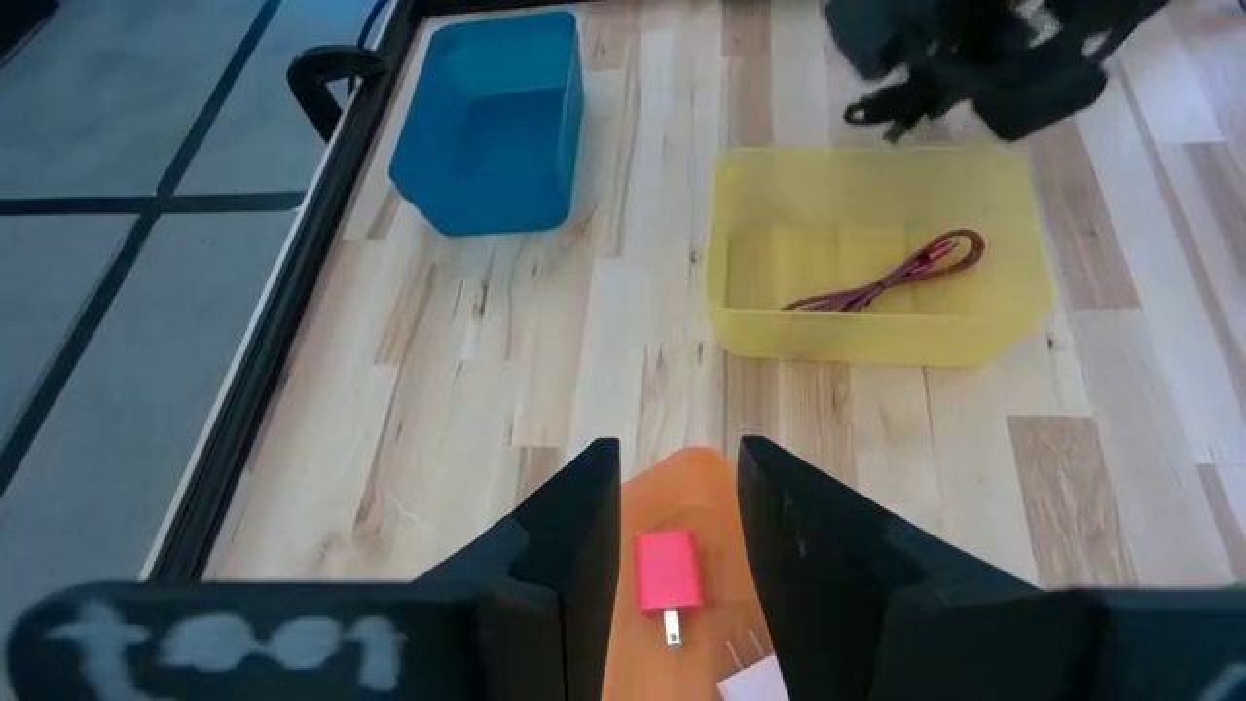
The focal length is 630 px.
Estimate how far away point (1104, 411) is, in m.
0.36
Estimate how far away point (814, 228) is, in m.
0.46
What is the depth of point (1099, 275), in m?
0.41
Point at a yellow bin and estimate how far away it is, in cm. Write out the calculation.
Pixel: (824, 213)
Opposite edges: (879, 150), (879, 363)
Size in the image = 363 − 150 = 213 px
Physical size ≈ 13.5 cm
Distance from the camera = focal length × physical size / size in the image = 630 × 13.5 / 213 = 39.9 cm
